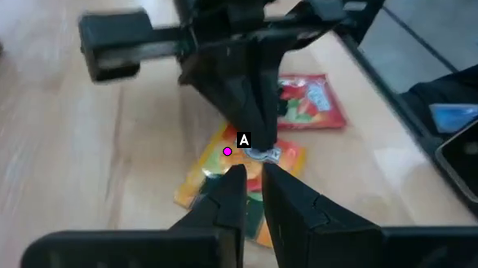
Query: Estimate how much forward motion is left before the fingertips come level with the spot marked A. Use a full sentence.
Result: Ignoring sideways offset, the spot marked A is ahead of the fingertips along the gripper's pointing direction by 6.6 cm.
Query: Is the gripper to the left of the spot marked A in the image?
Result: no
